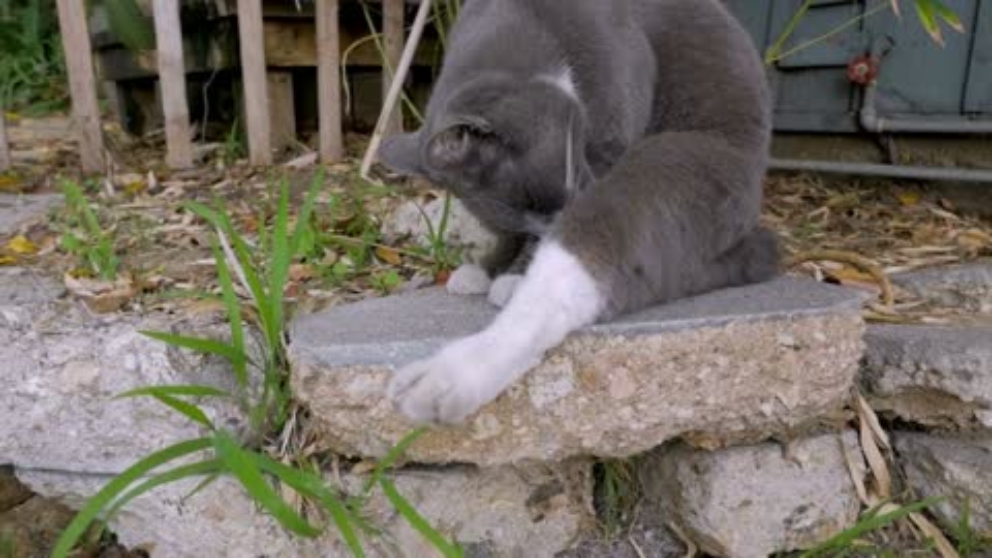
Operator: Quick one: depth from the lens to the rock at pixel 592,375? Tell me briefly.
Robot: It's roughly 32.4 inches from the lens.
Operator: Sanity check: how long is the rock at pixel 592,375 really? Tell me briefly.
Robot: That's around 15.5 inches.
